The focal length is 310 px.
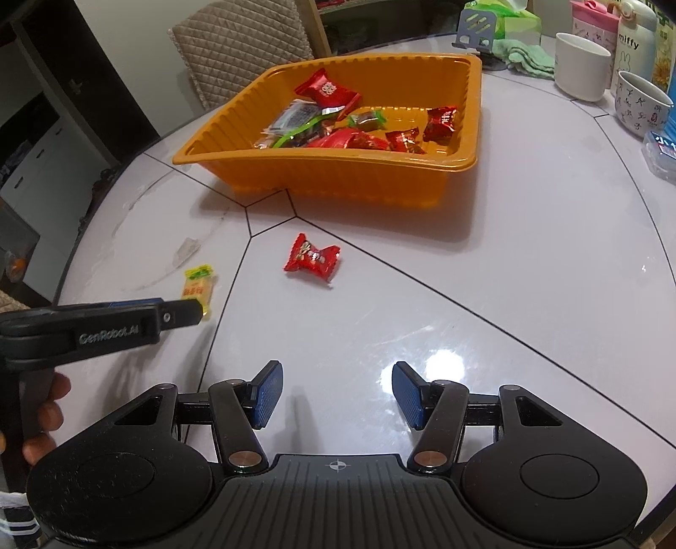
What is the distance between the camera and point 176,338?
0.786ft

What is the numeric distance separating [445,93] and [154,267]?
0.369 meters

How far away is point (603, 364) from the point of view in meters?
0.146

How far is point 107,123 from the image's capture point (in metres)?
1.992

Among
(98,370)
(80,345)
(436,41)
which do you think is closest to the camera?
(80,345)

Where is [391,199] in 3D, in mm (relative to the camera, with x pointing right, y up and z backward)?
(43, 76, -246)

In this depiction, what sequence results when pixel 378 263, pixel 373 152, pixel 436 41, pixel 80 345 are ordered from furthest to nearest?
pixel 436 41
pixel 378 263
pixel 373 152
pixel 80 345

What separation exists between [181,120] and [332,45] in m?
0.734

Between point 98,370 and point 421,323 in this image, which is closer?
point 421,323

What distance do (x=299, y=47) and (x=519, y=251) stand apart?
1.070 m

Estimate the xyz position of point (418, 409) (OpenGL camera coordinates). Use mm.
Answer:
(27, -39, -97)

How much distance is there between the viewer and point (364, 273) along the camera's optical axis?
0.737ft

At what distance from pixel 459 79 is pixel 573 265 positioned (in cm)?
22.8

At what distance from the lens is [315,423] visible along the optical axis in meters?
0.181

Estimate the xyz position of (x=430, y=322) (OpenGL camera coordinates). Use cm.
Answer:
(5.9, -1.9, -19.5)

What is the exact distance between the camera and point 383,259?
0.227m

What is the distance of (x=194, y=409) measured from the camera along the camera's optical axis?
8.3 centimetres

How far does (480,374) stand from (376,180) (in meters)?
0.154

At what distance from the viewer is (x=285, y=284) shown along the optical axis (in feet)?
0.780

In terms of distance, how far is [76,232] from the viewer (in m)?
1.779

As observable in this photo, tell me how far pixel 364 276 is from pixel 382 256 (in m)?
0.021

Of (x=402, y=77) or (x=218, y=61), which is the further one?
(x=218, y=61)

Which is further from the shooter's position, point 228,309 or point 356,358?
point 228,309
